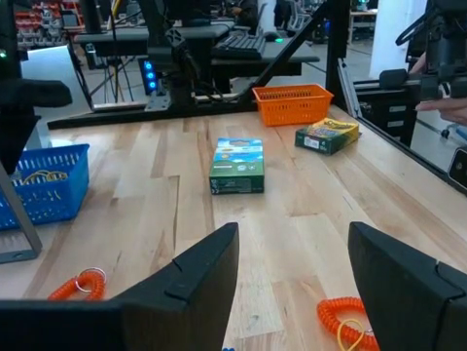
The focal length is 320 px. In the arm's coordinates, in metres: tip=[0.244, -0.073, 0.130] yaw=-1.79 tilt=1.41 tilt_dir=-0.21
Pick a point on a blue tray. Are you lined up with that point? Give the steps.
Blue tray: pixel (52, 199)
Where the gripper would land if lowered vertically: below the picture
Offset right in the picture ~ -0.260 m
Offset up in the picture ~ 0.211 m
Picture right, in the arm's axes = (cos(yaw), sin(yaw)) = (cos(-1.79), sin(-1.79)) = (-0.217, -0.976)
Picture up, in the arm's axes = (-sin(yaw), cos(yaw)) = (0.976, -0.217)
Move = offset right * picture right + offset up * picture up = -0.260 * (-0.217, -0.976) + 0.211 * (0.976, -0.217) = (0.262, 0.208) m
Target = tip + move = (0.244, -0.073) + (0.262, 0.208) = (0.506, 0.135) m
Distance to move = sqrt(0.262**2 + 0.208**2) = 0.335 m
Lined up (within 0.02 m)? 0.335 >= 0.02, so no
